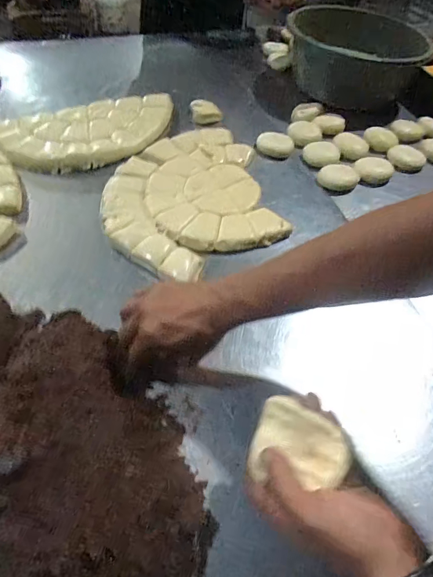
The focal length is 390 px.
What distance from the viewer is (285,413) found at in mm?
312

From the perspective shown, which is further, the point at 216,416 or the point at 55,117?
the point at 55,117

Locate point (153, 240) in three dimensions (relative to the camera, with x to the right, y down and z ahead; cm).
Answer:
(-8.2, -6.5, 52.0)

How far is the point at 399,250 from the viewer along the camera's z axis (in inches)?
11.04

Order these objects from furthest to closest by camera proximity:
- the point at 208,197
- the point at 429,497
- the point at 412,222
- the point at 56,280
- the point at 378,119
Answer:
the point at 378,119
the point at 208,197
the point at 56,280
the point at 429,497
the point at 412,222

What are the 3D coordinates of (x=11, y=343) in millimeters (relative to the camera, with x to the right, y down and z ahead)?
(-192, 50, 383)

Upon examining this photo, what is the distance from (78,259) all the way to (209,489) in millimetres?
319

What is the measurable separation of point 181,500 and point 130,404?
99 mm

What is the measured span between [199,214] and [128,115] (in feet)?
1.016

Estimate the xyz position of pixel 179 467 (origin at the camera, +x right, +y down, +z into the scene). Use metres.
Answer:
(-0.033, 0.164, 0.375)

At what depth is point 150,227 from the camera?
530 mm

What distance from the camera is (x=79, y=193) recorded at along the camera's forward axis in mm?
587

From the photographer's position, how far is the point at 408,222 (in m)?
0.276

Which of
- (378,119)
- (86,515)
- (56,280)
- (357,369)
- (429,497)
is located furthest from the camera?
(378,119)

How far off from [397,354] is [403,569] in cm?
25.8

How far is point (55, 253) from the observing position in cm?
52.3

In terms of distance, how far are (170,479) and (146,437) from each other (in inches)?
1.72

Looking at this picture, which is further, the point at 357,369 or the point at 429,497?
the point at 357,369

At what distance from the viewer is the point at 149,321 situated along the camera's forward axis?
0.359 meters

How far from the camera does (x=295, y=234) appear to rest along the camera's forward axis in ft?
1.808

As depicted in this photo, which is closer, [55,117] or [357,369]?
[357,369]

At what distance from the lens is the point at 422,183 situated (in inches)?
25.13

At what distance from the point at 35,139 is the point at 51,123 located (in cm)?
4.6
